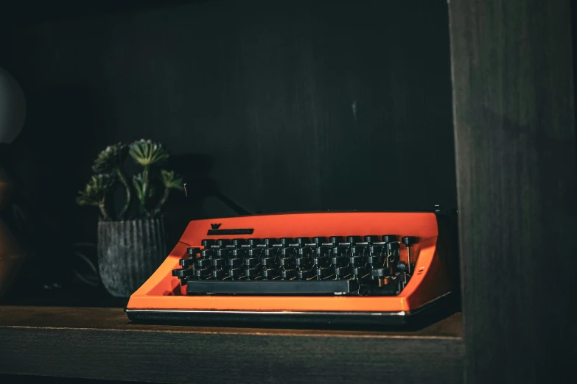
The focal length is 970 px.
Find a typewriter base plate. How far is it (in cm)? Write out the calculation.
Location: (288, 315)
Edge pixels: (129, 318), (445, 307)
Apparent span = sqrt((445 - 129)**2 + (318 - 307)**2) = 316 px
Physical span ~ 33.1 cm
Depth = focal length * physical span / apparent span = 970 * 33.1 / 316 = 101.6 cm
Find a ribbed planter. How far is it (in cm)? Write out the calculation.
Location: (130, 253)
Edge pixels: (107, 290), (149, 219)
Apparent span = sqrt((149 - 107)**2 + (290 - 219)**2) = 82 px
Physical span ~ 11.3 cm
Depth = focal length * physical span / apparent span = 970 * 11.3 / 82 = 133.7 cm
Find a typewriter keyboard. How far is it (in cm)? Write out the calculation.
Location: (298, 265)
Edge pixels: (172, 272), (413, 263)
Apparent span = sqrt((413 - 172)**2 + (272 - 263)**2) = 241 px
Physical span ~ 27.3 cm
Depth = focal length * physical span / apparent span = 970 * 27.3 / 241 = 109.9 cm
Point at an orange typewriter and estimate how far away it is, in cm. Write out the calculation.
Location: (304, 268)
Edge pixels: (132, 295), (455, 257)
Apparent span = sqrt((455 - 132)**2 + (295 - 257)**2) = 325 px
Physical span ~ 36.6 cm
Depth = focal length * physical span / apparent span = 970 * 36.6 / 325 = 109.2 cm
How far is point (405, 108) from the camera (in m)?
1.352
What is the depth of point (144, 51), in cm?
150.7
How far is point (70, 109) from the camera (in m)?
1.563
